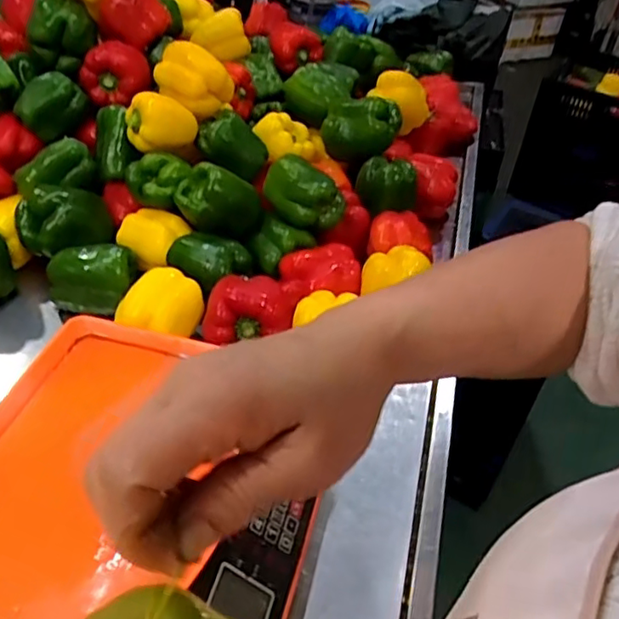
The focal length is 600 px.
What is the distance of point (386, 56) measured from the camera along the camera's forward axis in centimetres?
108.5

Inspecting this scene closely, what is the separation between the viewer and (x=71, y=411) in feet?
1.745

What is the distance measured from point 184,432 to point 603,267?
0.805 feet

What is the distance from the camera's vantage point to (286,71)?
41.03 inches

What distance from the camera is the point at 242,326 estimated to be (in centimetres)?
68.4

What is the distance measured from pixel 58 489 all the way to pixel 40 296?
406mm

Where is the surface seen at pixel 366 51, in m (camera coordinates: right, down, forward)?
(0.102, -0.457, 1.066)

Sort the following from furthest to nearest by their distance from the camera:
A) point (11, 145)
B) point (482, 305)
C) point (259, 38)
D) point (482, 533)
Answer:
1. point (482, 533)
2. point (259, 38)
3. point (11, 145)
4. point (482, 305)

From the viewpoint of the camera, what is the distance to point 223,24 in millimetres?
1004

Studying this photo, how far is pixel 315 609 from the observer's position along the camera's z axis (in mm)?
524

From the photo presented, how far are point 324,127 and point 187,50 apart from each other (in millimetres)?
223

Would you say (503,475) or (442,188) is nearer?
(442,188)

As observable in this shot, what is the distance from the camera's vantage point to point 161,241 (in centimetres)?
77.8

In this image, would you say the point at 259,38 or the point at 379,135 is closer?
the point at 379,135

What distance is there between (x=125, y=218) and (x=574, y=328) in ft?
2.057

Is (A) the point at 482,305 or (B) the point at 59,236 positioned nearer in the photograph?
(A) the point at 482,305

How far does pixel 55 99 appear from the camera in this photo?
85.2 cm

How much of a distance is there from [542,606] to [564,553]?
2.3 cm

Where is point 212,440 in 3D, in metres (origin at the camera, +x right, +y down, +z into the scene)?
(-0.032, 0.044, 0.200)

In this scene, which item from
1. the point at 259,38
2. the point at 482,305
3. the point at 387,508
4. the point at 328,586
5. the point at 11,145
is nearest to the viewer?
the point at 482,305

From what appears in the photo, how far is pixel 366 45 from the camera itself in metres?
1.078

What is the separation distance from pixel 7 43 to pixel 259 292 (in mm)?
603

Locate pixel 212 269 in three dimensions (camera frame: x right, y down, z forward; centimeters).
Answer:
(-11.9, -4.9, 74.3)
